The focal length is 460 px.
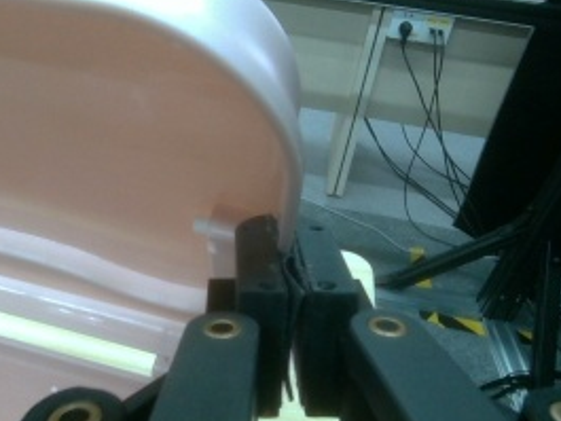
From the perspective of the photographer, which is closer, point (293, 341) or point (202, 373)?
point (202, 373)

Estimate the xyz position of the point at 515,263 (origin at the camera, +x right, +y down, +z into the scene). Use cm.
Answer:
(57.1, 13.1, 117.7)

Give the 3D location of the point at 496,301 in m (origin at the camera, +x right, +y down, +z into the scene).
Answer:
(0.555, 0.237, 1.240)

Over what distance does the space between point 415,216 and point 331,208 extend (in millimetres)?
286

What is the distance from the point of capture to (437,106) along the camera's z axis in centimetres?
140.9

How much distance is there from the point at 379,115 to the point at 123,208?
139.9 cm

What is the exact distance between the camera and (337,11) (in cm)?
135.7

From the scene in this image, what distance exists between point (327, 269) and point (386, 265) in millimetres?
1322

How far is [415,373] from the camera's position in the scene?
2.42 inches

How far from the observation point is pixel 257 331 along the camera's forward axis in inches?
2.75

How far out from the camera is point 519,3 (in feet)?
2.839

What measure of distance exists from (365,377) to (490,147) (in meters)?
1.262

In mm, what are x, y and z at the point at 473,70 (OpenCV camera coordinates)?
(534, -390, 1348)

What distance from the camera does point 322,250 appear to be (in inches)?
3.70

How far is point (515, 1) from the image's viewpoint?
2.837ft

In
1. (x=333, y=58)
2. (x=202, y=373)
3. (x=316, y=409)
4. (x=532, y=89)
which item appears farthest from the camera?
(x=333, y=58)

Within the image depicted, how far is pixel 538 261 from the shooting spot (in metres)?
1.157

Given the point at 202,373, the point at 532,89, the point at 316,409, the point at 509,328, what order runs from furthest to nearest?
the point at 509,328 > the point at 532,89 > the point at 316,409 > the point at 202,373

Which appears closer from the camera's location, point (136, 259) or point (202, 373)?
point (202, 373)

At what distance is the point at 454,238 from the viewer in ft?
5.005

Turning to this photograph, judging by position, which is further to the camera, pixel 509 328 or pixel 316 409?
pixel 509 328

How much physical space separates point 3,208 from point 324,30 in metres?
1.333

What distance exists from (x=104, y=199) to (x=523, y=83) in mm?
1152
